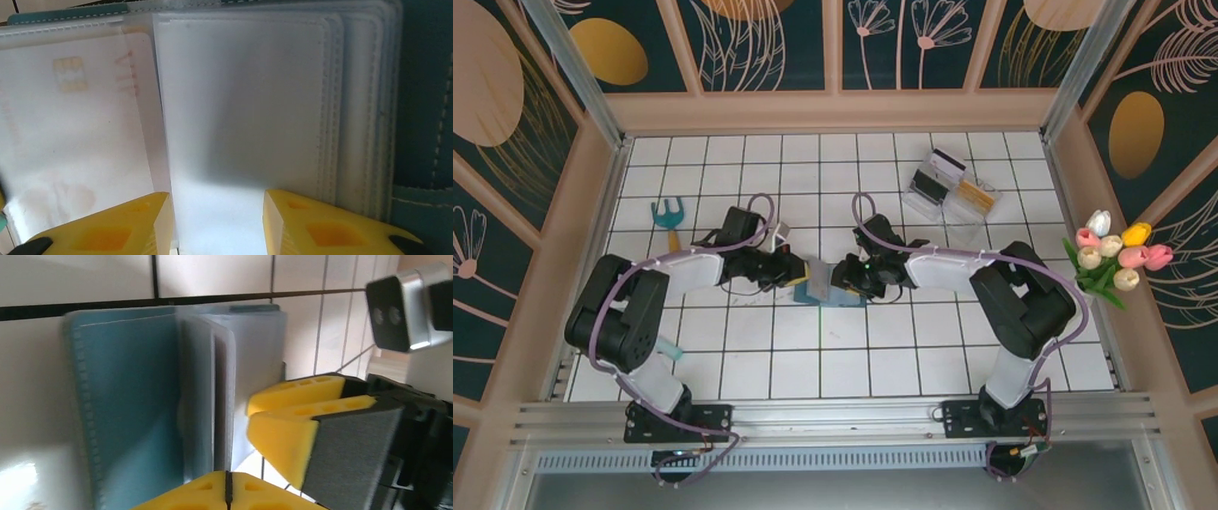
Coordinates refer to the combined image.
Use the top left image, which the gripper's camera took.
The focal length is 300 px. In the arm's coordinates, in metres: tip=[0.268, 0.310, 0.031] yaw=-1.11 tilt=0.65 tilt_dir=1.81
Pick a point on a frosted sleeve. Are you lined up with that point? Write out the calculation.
Frosted sleeve: at (242, 130)
Spot straight below the gripper: (223, 201)
Gap right in the image ≈ 0.007 m
Gap up in the image ≈ 0.027 m
Image right, in the arm's axes = (cos(yaw), sin(yaw)) = (cos(-1.11), sin(-1.11)) = (0.445, -0.896)
Image up, in the arm's axes = (-sin(yaw), cos(yaw)) = (0.896, 0.445)
Move = gap right × image right + gap up × image up = 0.007 × (0.445, -0.896) + 0.027 × (0.896, 0.445) = (0.027, 0.006) m
Target = tip + move = (0.268, 0.310) + (0.027, 0.006) = (0.295, 0.316) m
Distance to move = √(0.027² + 0.006²) = 0.028 m
Lined up (within 0.02 m)? 0.028 ≥ 0.02, so no
